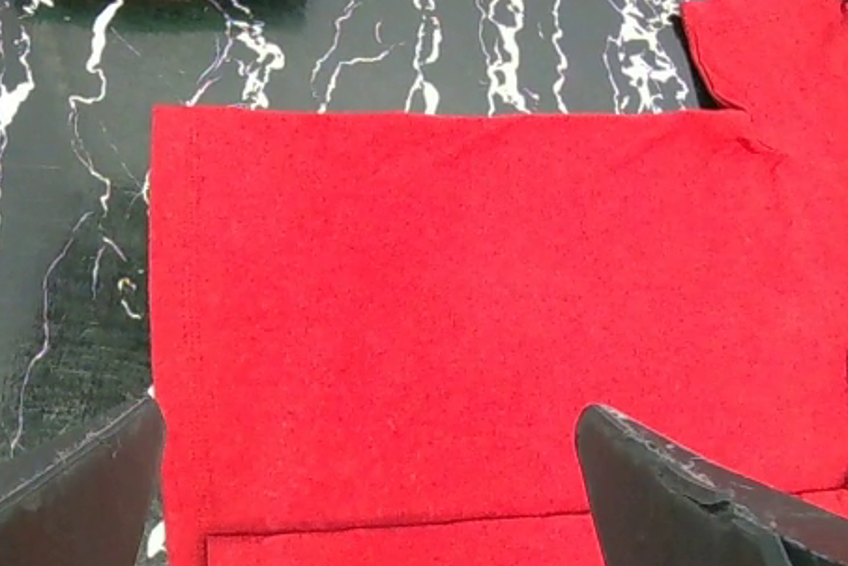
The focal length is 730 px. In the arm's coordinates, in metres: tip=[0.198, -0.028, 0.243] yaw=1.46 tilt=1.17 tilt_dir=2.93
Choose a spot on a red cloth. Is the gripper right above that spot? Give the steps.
Red cloth: pixel (399, 300)
Where the gripper would land: (262, 499)
Offset right in the image ~ 0.070 m
Offset up in the image ~ 0.111 m
Image right, in the arm's axes = (cos(yaw), sin(yaw)) = (cos(1.46), sin(1.46)) = (0.111, 0.994)
Image up, in the arm's axes = (-sin(yaw), cos(yaw)) = (-0.994, 0.111)
Move = offset right * image right + offset up * image up = 0.070 * (0.111, 0.994) + 0.111 * (-0.994, 0.111) = (-0.103, 0.082) m
Goal = tip + move = (0.198, -0.028) + (-0.103, 0.082) = (0.095, 0.054) m
Length of the move = sqrt((-0.103)**2 + 0.082**2) = 0.132 m
Lined up (within 0.02 m)? 0.132 >= 0.02, so no
